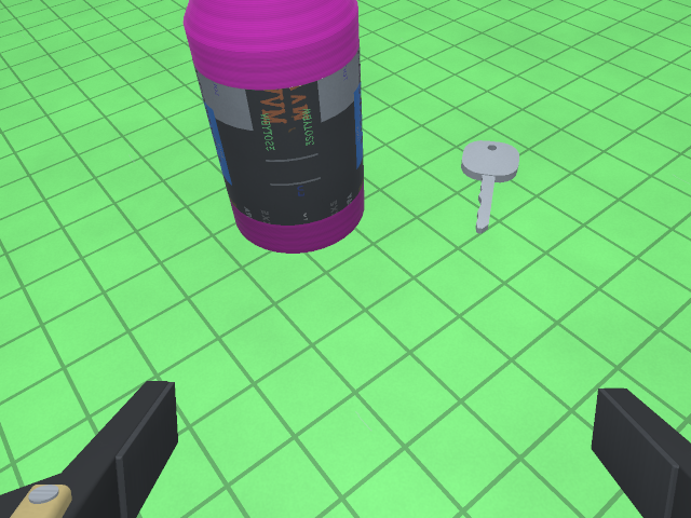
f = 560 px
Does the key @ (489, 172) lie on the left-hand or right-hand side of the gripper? Confirmed: right.
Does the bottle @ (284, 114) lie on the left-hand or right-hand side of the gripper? Confirmed: left.
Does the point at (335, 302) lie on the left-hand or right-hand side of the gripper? Confirmed: left.
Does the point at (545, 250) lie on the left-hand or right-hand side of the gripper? Confirmed: right.
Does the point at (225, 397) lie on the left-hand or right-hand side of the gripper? Confirmed: left.
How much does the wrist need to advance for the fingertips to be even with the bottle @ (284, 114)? Approx. 4.1 centimetres.
